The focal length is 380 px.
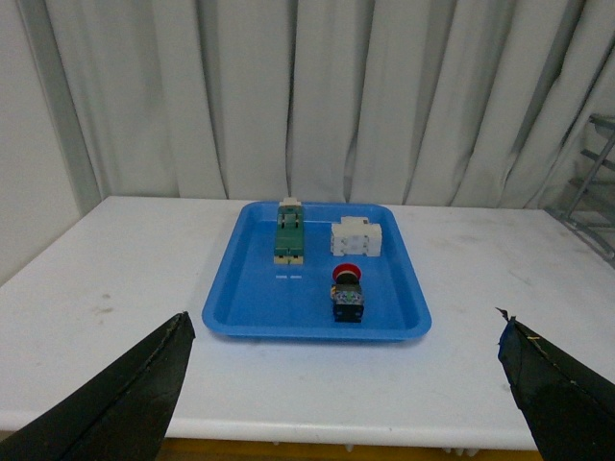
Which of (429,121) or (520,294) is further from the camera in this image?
(429,121)

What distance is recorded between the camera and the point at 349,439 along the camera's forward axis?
1.175 ft

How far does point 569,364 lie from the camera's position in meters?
0.080

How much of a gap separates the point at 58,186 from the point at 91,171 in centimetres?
9.9

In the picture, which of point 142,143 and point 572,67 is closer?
point 572,67

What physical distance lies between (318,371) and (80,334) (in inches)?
11.37

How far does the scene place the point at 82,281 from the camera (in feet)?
1.781

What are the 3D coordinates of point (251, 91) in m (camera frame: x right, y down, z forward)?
(-0.092, -0.240, 0.633)

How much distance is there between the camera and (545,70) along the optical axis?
0.618 m

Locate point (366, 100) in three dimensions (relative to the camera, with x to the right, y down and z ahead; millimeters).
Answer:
(99, -226, 637)

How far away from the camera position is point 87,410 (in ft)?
0.214

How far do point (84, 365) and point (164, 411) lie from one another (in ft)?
1.335

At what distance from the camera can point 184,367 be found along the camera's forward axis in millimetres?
96

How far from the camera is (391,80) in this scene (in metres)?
0.618

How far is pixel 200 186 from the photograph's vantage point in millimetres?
740

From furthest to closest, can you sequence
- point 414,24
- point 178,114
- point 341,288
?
point 178,114, point 414,24, point 341,288

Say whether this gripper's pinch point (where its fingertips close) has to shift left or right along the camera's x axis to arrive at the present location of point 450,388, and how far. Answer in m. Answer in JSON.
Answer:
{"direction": "right", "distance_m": 0.140}

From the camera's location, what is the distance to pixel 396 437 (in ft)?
1.168

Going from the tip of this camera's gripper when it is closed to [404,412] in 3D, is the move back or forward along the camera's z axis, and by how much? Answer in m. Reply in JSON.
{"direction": "forward", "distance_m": 0.271}

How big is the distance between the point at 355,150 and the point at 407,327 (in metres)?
0.364

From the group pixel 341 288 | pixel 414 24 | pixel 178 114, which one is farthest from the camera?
pixel 178 114

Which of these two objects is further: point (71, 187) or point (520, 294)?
point (71, 187)

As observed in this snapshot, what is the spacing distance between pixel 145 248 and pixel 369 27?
0.493 meters

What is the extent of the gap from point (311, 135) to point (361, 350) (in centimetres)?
39.0

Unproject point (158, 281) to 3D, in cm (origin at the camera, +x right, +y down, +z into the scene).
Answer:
(-21.1, 6.5, 54.3)

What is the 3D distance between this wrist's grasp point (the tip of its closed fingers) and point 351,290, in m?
0.380

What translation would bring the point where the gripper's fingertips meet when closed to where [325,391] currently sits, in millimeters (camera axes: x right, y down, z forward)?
(10, 137, 290)
